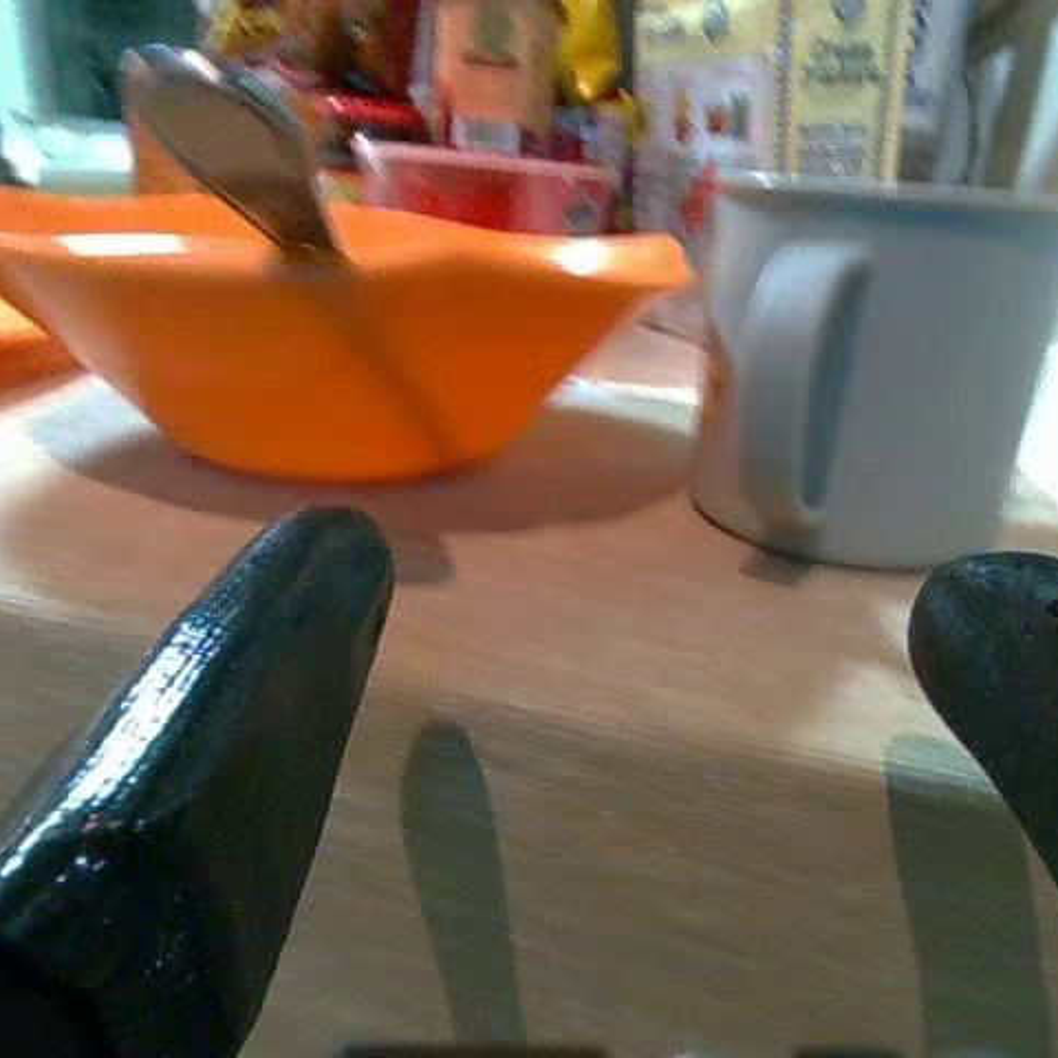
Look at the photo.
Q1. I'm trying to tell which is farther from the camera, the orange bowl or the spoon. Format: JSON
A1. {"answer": "orange bowl"}

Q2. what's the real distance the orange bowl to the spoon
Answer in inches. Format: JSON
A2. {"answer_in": 1.6}

